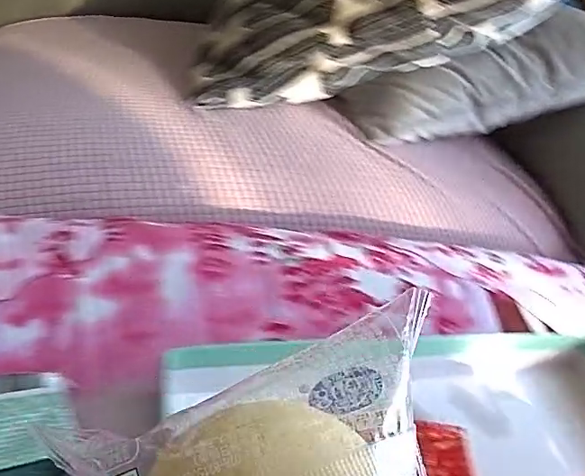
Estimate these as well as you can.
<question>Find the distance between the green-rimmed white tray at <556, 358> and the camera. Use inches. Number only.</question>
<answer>13.5</answer>
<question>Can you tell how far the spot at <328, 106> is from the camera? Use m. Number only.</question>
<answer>0.556</answer>
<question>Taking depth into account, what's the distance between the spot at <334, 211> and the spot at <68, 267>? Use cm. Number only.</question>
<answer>22.0</answer>
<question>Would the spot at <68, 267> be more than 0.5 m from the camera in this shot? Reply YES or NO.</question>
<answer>NO</answer>
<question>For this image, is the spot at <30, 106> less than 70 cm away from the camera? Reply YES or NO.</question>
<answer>YES</answer>
